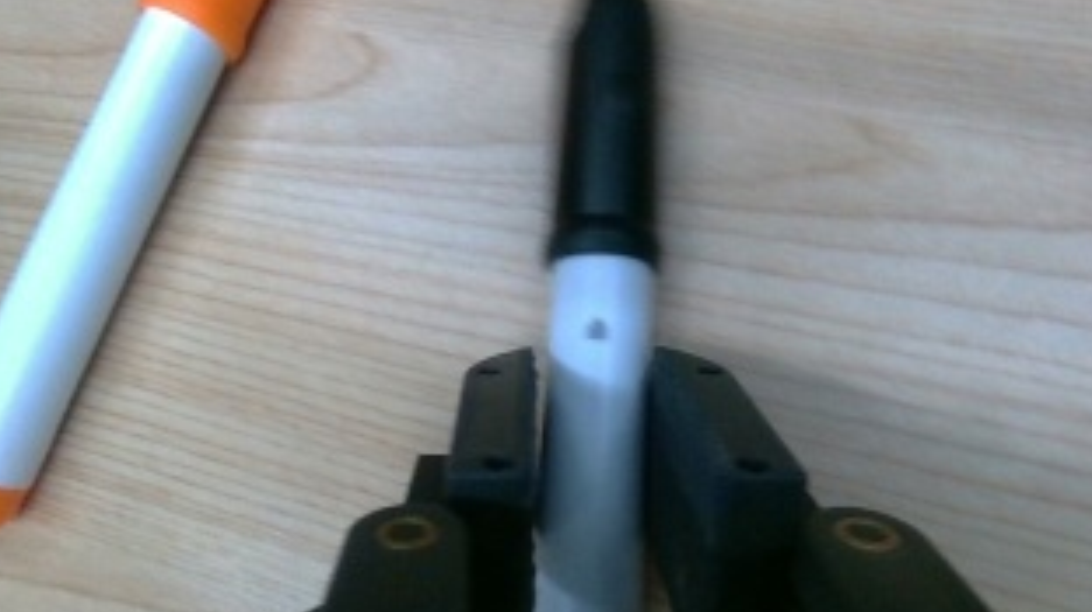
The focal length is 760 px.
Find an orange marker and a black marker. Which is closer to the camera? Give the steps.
Orange marker: at (92, 264), depth ≈ 12.0 cm
Black marker: at (600, 400), depth ≈ 9.0 cm
Comparison: 9.0 < 12.0
Answer: black marker
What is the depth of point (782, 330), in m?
0.112
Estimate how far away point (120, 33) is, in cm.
14.4
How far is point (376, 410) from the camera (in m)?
0.121
